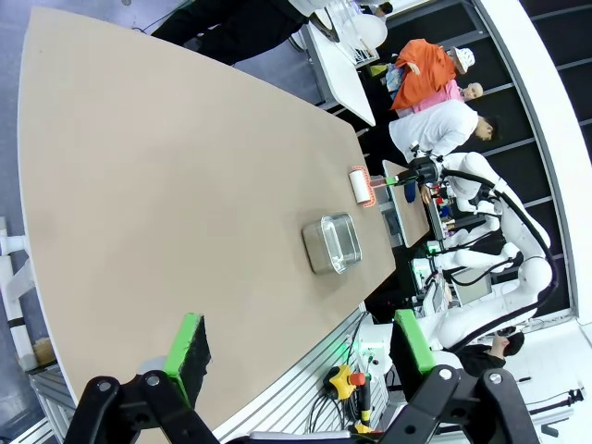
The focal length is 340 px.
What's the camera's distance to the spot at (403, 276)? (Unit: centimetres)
206.4 centimetres.
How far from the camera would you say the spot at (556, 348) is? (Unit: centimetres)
312.5 centimetres.
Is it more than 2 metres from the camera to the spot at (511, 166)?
Yes.
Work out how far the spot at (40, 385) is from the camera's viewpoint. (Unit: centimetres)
66.4 centimetres.
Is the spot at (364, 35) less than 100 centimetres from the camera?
No.
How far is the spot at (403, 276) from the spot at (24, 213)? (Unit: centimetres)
207.7 centimetres.
